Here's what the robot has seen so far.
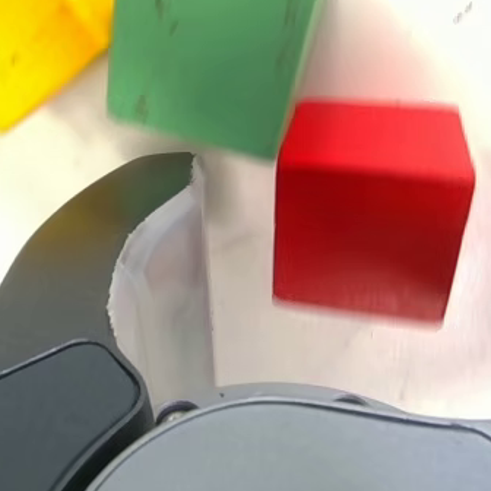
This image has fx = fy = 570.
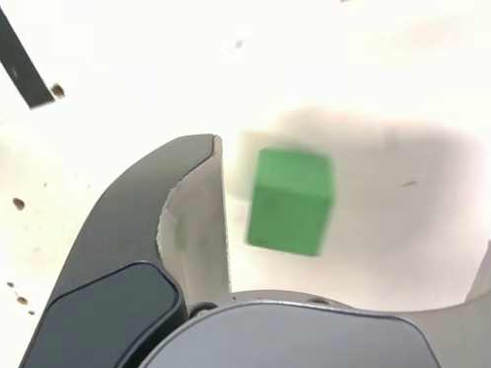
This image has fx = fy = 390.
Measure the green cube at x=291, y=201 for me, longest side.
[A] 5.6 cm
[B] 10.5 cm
A
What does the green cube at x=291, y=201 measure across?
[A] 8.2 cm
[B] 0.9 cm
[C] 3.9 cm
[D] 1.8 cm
C
